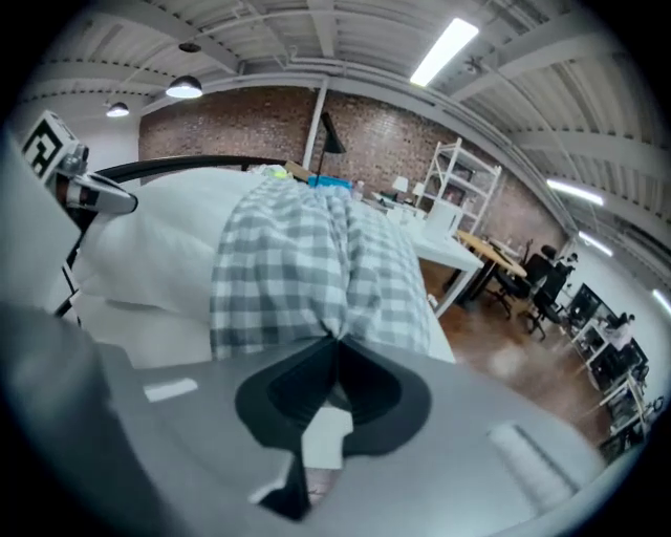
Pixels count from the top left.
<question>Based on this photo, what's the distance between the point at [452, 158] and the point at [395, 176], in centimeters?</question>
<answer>About 100.9 cm apart.</answer>
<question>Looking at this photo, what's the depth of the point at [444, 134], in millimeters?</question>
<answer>Looks like 2041 mm.</answer>
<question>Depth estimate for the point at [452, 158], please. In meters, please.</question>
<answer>Roughly 1.739 m from the viewpoint.</answer>
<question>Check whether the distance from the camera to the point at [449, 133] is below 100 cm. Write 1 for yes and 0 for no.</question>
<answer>0</answer>
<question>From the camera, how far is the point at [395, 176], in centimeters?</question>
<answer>254.3 cm, roughly.</answer>
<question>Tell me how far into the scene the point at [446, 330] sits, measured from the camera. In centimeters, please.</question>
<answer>130.0 cm from the camera.</answer>
